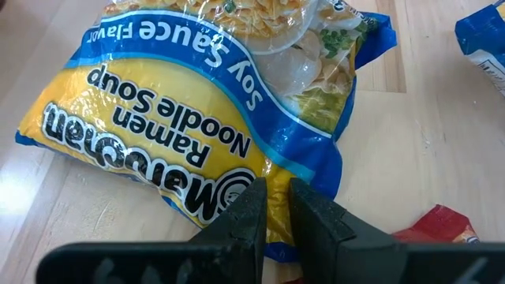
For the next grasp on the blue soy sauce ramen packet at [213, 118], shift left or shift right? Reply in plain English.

To grasp the blue soy sauce ramen packet at [213, 118], the jaws have to slide left.

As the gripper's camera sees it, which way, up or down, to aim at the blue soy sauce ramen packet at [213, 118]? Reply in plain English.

For the fingers to point right at the blue soy sauce ramen packet at [213, 118], the wrist-cam view says move up.

